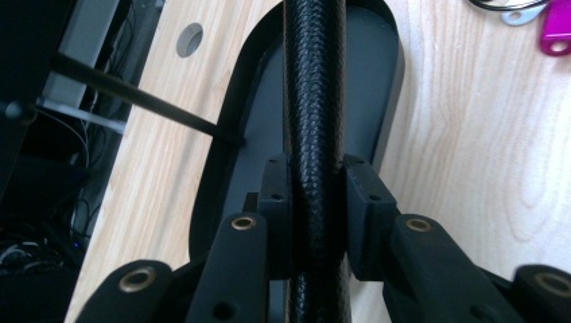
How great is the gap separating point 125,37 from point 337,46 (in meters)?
2.15

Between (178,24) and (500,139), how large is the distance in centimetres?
40.3

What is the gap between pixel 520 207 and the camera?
180mm

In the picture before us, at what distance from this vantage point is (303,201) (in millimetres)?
92

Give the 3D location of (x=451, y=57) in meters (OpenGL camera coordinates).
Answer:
(0.124, 0.078, -0.217)

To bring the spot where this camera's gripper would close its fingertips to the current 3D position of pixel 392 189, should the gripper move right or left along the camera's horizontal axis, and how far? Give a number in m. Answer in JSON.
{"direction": "right", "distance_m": 0.071}

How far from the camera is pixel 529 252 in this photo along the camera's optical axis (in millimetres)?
174

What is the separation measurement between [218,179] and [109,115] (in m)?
1.75

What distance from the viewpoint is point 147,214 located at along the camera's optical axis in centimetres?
36.0

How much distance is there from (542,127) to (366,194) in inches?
6.90

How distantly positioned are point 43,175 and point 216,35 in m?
1.44

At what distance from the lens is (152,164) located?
375mm

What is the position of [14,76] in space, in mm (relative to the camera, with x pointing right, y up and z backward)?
(-135, 43, -144)

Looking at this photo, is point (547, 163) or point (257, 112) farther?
point (257, 112)

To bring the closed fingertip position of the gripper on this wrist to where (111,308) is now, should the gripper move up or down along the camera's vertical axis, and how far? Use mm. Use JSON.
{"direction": "down", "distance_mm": 18}

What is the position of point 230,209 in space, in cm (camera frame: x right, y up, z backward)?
(-5.5, -4.7, -29.1)

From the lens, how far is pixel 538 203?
176 millimetres

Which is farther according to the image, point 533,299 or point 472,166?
point 472,166

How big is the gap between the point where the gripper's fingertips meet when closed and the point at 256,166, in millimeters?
177

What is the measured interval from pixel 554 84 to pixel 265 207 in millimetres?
214

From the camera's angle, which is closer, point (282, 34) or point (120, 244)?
point (282, 34)

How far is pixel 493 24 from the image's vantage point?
20.7 centimetres

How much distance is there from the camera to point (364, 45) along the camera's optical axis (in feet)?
0.83

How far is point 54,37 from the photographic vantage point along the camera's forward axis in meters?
0.15

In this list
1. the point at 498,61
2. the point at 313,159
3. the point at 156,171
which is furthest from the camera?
the point at 156,171

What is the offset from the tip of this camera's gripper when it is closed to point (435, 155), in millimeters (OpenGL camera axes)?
(99, 12, -97)

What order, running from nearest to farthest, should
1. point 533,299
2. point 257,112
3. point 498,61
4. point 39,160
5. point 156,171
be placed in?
point 533,299 → point 498,61 → point 257,112 → point 156,171 → point 39,160
